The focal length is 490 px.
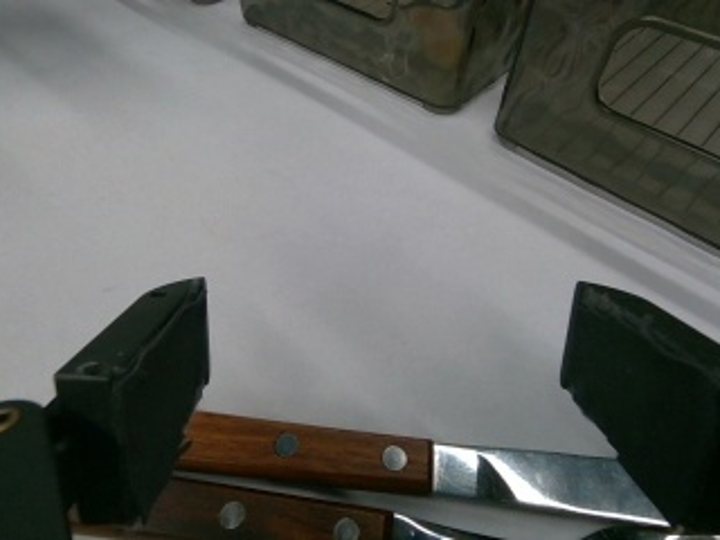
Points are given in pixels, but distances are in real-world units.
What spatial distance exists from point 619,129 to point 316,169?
11.1 cm

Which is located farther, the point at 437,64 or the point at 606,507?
the point at 437,64

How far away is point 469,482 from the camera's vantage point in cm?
12.2

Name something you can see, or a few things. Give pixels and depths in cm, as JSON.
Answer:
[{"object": "knife", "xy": [390, 457], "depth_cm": 12.1}]

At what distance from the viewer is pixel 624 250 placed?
0.175m

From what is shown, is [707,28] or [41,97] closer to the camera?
[707,28]

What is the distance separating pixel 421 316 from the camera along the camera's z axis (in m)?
0.156

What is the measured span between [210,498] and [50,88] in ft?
0.755

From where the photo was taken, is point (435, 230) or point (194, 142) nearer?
point (435, 230)

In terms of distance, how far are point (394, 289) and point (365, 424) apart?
47 millimetres

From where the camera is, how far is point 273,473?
11.9 cm

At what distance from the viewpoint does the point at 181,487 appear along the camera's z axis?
112 millimetres

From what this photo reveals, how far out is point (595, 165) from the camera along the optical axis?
7.33 inches

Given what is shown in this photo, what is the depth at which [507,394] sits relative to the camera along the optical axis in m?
0.139

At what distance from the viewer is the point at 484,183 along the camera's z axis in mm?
195

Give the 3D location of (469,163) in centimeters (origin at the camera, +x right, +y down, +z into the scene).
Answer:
(4.5, -4.4, 20.3)

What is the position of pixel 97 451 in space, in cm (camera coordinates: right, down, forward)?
(-3.5, 2.4, 6.3)

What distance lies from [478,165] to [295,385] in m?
0.119
